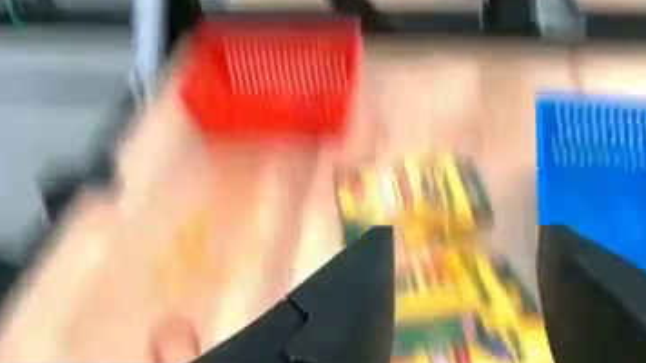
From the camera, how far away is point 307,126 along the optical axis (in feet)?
1.68

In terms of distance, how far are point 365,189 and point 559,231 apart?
36.4 centimetres

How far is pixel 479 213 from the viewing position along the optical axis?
0.44 meters

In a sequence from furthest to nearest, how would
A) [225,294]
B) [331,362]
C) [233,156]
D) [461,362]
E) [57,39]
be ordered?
[57,39] → [233,156] → [225,294] → [461,362] → [331,362]

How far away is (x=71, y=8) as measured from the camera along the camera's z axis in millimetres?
726

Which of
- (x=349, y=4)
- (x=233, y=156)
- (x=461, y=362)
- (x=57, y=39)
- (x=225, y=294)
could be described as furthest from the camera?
(x=57, y=39)

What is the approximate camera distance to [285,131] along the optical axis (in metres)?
0.52

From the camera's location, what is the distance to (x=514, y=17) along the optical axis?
23.72 inches

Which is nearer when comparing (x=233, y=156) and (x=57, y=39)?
(x=233, y=156)

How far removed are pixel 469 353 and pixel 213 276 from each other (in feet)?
0.62

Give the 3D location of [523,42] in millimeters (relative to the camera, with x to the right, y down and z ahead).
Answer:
(221, -153, 616)

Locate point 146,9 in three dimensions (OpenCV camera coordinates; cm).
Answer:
(-17.4, -17.2, 60.6)

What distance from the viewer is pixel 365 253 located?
0.297 feet

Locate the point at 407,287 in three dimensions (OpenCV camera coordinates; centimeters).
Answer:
(5.2, 6.4, 35.6)

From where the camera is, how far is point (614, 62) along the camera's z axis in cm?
57.5

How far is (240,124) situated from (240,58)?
9.8 cm

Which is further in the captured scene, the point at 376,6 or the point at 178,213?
the point at 376,6

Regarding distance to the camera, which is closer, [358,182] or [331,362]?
[331,362]

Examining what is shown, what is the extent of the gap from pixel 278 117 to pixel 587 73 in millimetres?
318

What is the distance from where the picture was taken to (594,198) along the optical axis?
1.446 feet

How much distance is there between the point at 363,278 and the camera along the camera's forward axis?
0.08 metres

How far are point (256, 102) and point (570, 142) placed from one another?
10.33 inches

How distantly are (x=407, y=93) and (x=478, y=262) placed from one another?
232 millimetres
